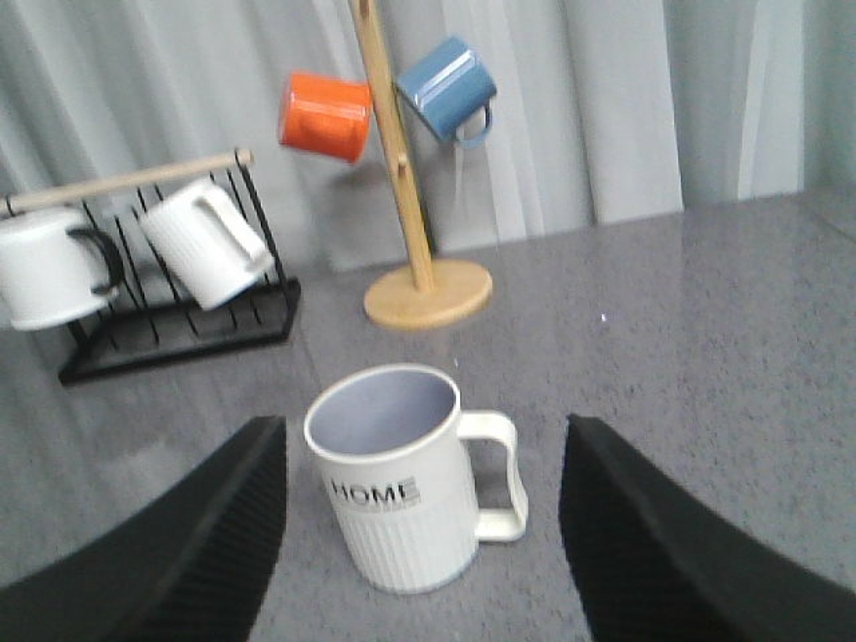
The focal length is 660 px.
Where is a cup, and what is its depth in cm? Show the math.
Position in the image: (388, 434)
Edge pixels: (383, 365), (463, 570)
Size in the image = √((463 - 383)² + (570 - 365)²) = 220 px
True size ≈ 11.9 cm
Distance from the camera = focal length × true size / size in the image = 660 × 11.9 / 220 = 35.7 cm
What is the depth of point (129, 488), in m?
0.49
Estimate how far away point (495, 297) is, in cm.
63.2
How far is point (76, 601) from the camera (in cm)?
6.6
